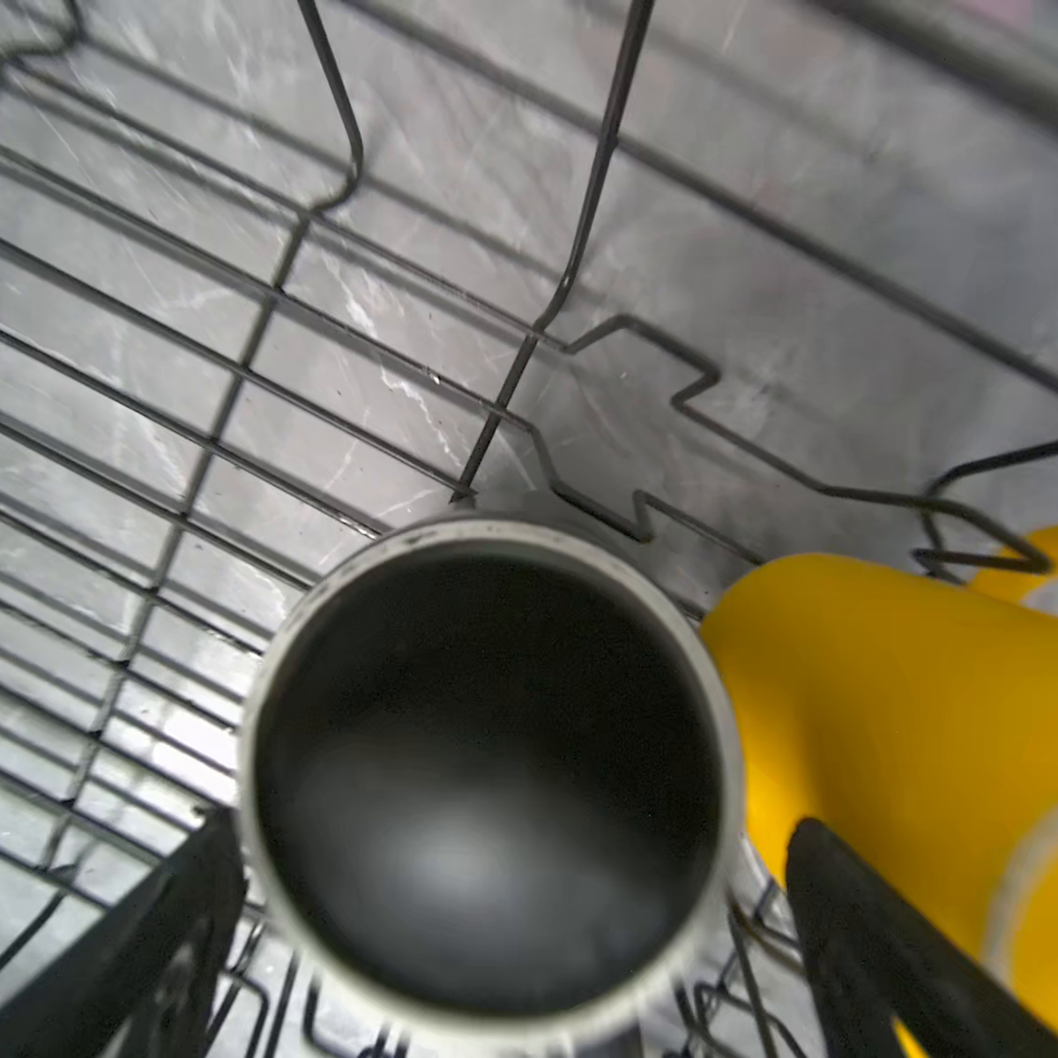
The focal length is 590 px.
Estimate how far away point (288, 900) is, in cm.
9.2
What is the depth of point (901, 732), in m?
0.101
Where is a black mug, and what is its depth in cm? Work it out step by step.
Position in the image: (487, 770)
Opposite edges: (240, 743), (741, 819)
Span in pixels = sqrt((741 - 240)**2 + (819 - 743)**2) = 507 px
Physical span ~ 7.6 cm
Depth = focal length * physical span / span in pixels = 590 * 7.6 / 507 = 8.8 cm
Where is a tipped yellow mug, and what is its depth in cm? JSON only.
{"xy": [949, 715], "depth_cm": 9.8}
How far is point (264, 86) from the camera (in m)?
0.201
